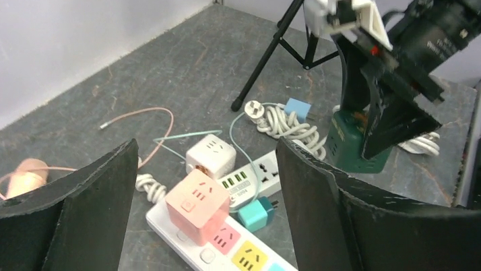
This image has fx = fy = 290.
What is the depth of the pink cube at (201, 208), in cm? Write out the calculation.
Actual size ≈ 7.7 cm
Edges: (176, 185), (220, 225)
Size in pixels = √((220 - 176)² + (225 - 185)²) = 59 px
Depth = focal length × actual size / size in pixels = 290 × 7.7 / 59 = 37.8 cm
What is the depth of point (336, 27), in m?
0.253
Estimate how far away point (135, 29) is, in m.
0.751
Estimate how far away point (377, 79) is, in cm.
25.1
